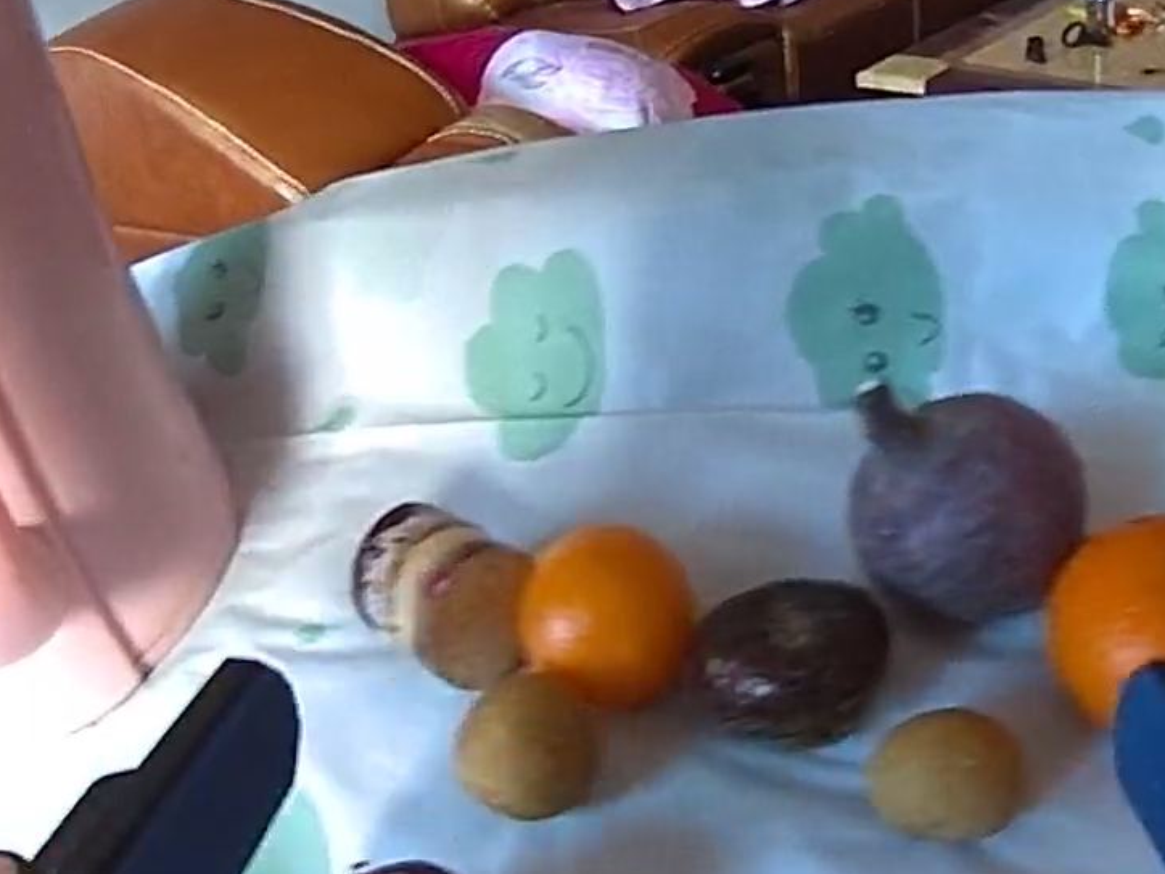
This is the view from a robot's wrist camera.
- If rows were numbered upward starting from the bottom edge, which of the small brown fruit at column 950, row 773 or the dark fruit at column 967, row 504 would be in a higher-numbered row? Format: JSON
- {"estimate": "the dark fruit"}
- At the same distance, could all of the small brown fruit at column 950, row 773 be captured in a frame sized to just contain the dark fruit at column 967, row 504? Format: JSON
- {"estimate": "yes"}
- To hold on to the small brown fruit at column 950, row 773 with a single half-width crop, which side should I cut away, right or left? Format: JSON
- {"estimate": "left"}
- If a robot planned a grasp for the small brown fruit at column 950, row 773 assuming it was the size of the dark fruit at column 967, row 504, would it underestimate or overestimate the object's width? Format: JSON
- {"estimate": "overestimate"}
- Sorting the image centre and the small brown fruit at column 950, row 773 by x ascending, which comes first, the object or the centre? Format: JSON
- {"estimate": "the centre"}
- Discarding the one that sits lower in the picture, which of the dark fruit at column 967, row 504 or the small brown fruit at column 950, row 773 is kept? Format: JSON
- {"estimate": "the dark fruit"}
